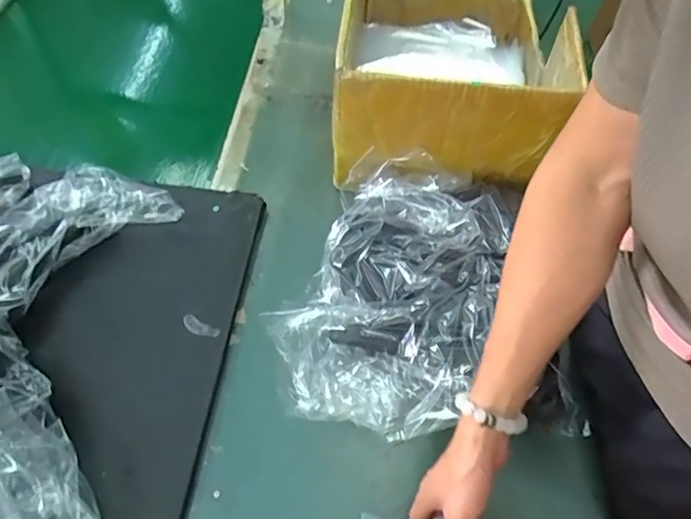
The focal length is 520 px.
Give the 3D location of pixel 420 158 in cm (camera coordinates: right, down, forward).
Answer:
(9.8, -13.3, 67.9)

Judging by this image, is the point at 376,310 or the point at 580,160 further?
the point at 376,310

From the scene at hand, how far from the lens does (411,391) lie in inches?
23.25

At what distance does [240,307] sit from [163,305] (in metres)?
0.095

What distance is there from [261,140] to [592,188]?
0.542 m

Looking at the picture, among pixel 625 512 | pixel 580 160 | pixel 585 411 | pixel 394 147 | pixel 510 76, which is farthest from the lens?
pixel 510 76

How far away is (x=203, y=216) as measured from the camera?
0.702 meters

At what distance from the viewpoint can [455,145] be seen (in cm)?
66.2

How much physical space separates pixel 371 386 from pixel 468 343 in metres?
0.121

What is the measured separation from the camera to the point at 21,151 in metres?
1.339

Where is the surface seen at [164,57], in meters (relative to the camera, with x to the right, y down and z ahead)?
(-0.492, -0.549, 1.403)

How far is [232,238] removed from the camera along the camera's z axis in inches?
27.77

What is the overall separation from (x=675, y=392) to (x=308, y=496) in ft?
1.269

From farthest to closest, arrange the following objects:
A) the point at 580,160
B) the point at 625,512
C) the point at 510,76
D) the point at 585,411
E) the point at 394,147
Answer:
1. the point at 510,76
2. the point at 394,147
3. the point at 585,411
4. the point at 625,512
5. the point at 580,160

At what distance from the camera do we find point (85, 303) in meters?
0.621

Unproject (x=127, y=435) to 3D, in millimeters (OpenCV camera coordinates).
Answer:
(-239, 193, 567)

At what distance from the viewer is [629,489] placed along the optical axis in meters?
0.543

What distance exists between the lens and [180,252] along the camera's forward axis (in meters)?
0.662

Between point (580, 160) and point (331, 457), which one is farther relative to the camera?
point (331, 457)

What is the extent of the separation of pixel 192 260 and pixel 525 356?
430mm

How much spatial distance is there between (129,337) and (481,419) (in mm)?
417

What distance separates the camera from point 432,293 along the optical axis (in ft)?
1.999

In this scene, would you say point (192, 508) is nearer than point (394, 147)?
Yes
